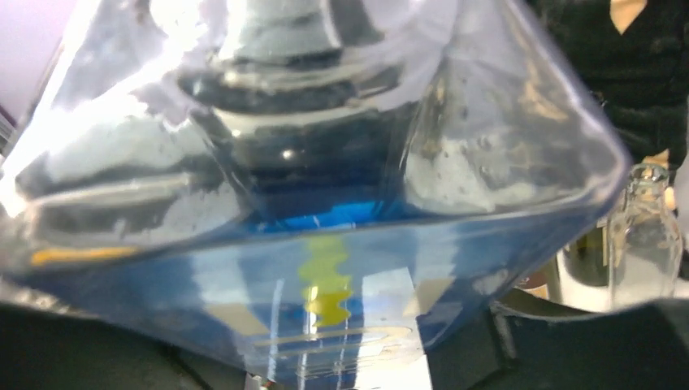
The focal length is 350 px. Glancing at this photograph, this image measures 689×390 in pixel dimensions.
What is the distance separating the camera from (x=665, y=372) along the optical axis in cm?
3.0

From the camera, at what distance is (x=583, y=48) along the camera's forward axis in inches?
17.13

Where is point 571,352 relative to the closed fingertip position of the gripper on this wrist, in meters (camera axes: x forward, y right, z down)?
(-0.116, 0.024, -0.002)

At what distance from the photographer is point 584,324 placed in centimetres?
3.3

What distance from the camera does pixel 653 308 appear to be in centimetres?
3.4

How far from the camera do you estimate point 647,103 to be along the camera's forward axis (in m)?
0.46

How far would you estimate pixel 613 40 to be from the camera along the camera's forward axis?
16.54 inches

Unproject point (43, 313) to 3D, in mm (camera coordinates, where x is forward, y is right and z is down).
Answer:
(35, -30, 12)

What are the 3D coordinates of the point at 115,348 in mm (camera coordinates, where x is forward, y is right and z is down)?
(38, -25, 17)

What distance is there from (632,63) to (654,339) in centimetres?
54.3

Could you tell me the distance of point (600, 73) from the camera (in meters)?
0.44

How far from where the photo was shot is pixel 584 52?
17.19 inches

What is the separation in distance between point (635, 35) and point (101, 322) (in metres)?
0.57

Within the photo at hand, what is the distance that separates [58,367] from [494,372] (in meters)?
0.05

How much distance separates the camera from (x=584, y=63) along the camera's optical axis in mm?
441

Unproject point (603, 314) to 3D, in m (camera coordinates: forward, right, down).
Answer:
(0.034, 0.025, 0.011)

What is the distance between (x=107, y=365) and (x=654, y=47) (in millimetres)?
580
